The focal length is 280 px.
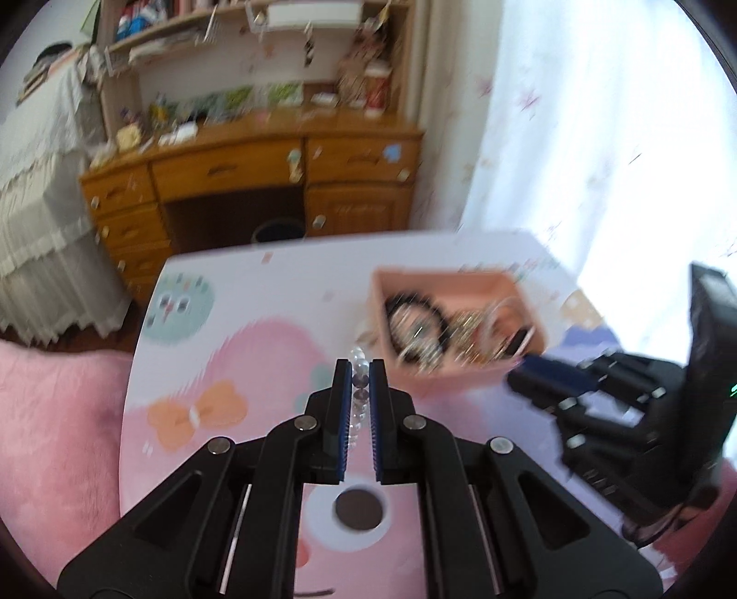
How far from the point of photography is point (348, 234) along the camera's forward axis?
950 mm

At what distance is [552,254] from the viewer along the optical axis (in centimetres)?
45.3

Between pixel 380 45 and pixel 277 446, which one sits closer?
pixel 277 446

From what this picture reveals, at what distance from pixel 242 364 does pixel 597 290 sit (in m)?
0.533

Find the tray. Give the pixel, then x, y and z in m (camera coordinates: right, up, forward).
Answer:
(464, 375), at (0.091, -0.077, 0.231)

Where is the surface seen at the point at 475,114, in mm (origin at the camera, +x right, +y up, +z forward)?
(237, 366, 476)

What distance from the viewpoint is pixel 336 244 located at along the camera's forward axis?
1.370 ft

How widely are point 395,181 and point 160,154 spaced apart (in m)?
0.747

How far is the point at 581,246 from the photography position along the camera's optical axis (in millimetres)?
375

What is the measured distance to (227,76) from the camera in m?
0.877

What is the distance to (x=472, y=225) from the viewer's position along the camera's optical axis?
1.915 feet

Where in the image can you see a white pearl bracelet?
[358, 392]

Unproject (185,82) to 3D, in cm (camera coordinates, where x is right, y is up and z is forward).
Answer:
(-79.7, 93.3, 82.7)

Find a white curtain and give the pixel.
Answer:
[600,138]

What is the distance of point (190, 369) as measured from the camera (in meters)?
0.254

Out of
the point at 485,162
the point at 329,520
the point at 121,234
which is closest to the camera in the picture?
the point at 329,520

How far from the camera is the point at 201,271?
14.11 inches

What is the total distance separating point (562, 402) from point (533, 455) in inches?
5.46

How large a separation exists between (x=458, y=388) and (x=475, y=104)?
55.4 cm
